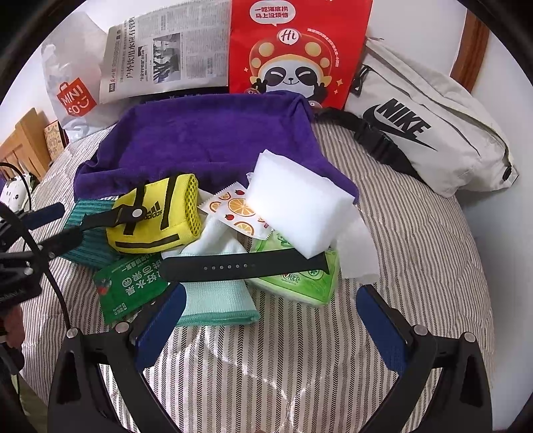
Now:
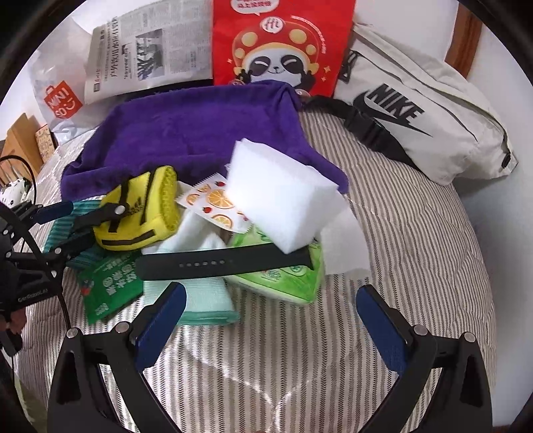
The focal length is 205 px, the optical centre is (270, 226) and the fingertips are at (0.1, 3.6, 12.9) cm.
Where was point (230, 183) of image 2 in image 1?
[251, 192]
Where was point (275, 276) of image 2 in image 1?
[295, 280]
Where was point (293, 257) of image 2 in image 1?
[312, 262]
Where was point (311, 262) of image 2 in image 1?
[327, 267]
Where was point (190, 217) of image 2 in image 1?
[211, 223]
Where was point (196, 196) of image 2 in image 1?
[218, 203]
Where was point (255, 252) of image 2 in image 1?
[277, 257]
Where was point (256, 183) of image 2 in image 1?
[279, 193]
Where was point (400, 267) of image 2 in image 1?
[405, 274]
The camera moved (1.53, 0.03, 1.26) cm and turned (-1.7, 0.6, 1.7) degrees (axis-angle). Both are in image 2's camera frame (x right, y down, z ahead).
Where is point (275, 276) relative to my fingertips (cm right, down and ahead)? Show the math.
In image 1: (295, 280)
Lens distortion: too large to triangulate
Depth: about 14.6 cm
Right of the camera = (x - centre x) * depth / focal length = (275 - 270) * 14.6 / 205 = 0.4 cm
Down from the camera = (y - centre y) * depth / focal length = (276 - 226) * 14.6 / 205 = 3.6 cm
Offset = (right, down, depth) - fingertips = (0.4, 3.6, 14.6) - (0.1, 3.6, 12.9) = (0.3, 0.0, 1.7) cm
Between the fingers? no
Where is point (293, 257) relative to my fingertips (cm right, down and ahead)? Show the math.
In image 1: (312, 262)
Lens distortion: small
Without the rotation = (312, 262) rotated by (1.7, -0.6, -1.7) degrees = (311, 254)
Shift in x = 311 - 293 = 18 px
Pixels from centre = 311 - 270 = 41 px
Depth = (focal length * move right - pixels from centre * move ahead) / shift = (205 * 1.53 - 41 * 1.26) / 18 = (313.65 - 51.66) / 18 = 261.99 / 18 = 14.6 cm
Right of the camera = (x - centre x) * depth / focal length = (293 - 270) * 14.6 / 205 = 1.6 cm
Down from the camera = (y - centre y) * depth / focal length = (257 - 226) * 14.6 / 205 = 2.2 cm
Offset = (right, down, depth) - fingertips = (1.6, 2.2, 14.6) - (0.1, 3.6, 12.9) = (1.5, -1.4, 1.7) cm
Between the fingers? no
